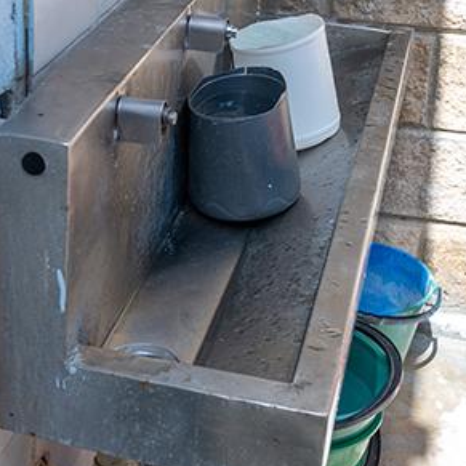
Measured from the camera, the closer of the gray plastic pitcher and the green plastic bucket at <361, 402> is the gray plastic pitcher.
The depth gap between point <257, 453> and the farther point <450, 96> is 1.16 meters.
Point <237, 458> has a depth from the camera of 1.53 meters.
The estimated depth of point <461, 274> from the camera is 2.81 meters.
